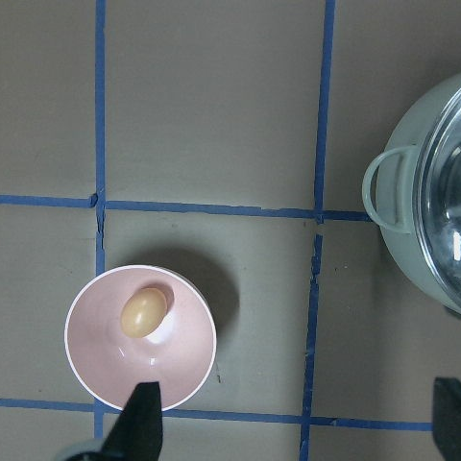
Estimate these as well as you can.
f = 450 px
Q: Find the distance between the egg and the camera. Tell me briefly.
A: The egg is at a depth of 46.1 cm.
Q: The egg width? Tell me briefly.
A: From the image, the width of the egg is estimated at 5.5 cm.
